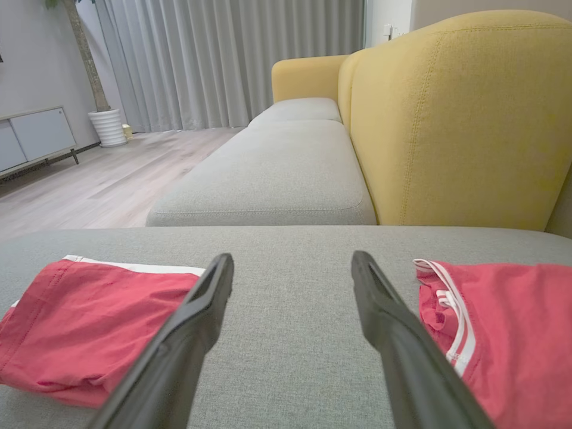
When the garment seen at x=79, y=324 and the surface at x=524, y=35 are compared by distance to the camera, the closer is the garment seen at x=79, y=324.
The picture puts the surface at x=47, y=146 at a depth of eight feet.
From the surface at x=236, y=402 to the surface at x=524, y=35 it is two feet.
